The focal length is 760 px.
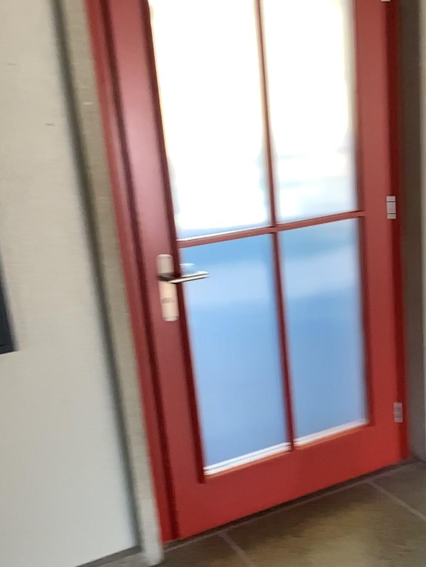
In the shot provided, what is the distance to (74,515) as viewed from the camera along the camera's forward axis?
256cm

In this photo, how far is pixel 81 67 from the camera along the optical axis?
7.71ft

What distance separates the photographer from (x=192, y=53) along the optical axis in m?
2.54

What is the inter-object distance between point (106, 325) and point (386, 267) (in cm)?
117

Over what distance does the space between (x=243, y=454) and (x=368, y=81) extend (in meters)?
1.46

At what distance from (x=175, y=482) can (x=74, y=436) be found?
45 centimetres

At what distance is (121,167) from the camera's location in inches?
96.2

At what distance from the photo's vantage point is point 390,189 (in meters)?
2.95

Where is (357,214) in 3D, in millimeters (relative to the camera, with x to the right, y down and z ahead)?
(560, -267, 2952)

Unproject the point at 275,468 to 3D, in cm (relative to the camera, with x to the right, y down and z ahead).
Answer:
(24, 72, 293)

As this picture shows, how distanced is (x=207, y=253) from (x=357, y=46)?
37.3 inches

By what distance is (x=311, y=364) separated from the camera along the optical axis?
2.95 metres

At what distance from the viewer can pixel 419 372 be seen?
3.11 m

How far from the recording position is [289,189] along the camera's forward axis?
279 cm

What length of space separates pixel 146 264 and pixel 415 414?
1.36 metres

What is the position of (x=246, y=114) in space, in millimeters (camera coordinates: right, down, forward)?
(116, -576, 2648)

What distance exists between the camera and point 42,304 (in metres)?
2.41
